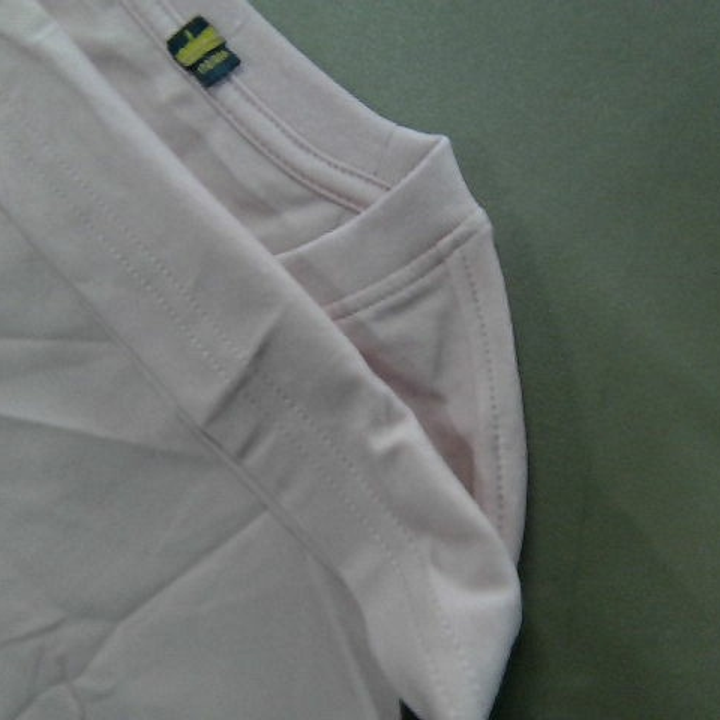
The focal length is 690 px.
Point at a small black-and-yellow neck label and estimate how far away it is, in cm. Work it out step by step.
Position in the image: (198, 48)
Opposite edges: (185, 68), (221, 37)
Size in pixels = sqrt((221 - 185)**2 + (68 - 37)**2) = 48 px
Physical size ~ 1.2 cm
Depth = focal length * physical size / size in pixels = 690 * 1.2 / 48 = 17.2 cm
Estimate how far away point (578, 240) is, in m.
0.164
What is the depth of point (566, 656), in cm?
16.0
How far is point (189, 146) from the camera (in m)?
0.173
